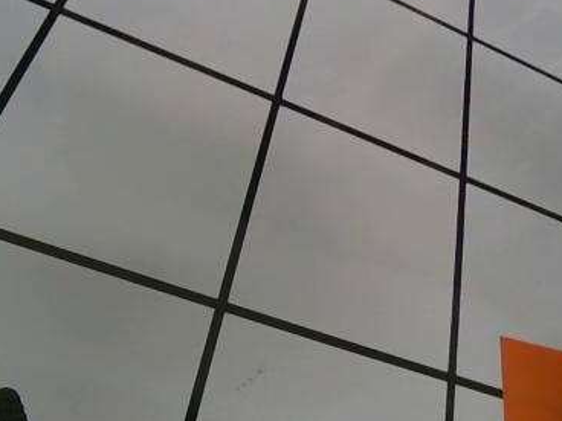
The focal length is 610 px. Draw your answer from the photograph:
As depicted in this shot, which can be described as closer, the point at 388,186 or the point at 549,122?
the point at 388,186

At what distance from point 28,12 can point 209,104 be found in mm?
81

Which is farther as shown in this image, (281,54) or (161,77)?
(281,54)

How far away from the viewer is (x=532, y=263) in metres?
0.286

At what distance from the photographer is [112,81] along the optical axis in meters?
0.247

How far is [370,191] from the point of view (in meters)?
0.270

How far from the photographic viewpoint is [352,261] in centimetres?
25.1

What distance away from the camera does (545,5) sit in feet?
1.262

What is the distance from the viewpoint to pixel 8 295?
0.656ft

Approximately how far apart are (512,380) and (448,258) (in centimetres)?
5.8

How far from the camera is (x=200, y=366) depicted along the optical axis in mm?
212

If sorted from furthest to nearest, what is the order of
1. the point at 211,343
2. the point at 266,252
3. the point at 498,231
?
1. the point at 498,231
2. the point at 266,252
3. the point at 211,343

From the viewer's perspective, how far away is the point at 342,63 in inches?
11.71

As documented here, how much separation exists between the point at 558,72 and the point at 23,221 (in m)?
0.310

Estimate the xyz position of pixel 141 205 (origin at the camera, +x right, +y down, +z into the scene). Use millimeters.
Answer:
(-52, -2, 229)

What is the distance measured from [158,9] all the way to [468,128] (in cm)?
16.4

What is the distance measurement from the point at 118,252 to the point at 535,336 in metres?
0.185

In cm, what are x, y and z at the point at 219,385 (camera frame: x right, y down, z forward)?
(-2.1, 6.0, 21.1)

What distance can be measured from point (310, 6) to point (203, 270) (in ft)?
0.511

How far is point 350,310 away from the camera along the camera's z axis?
0.791ft

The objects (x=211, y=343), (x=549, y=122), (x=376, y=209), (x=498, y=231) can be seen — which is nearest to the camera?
(x=211, y=343)

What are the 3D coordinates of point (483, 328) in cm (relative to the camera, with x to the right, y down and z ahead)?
(8.8, 5.2, 26.0)

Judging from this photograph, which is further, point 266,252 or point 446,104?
point 446,104
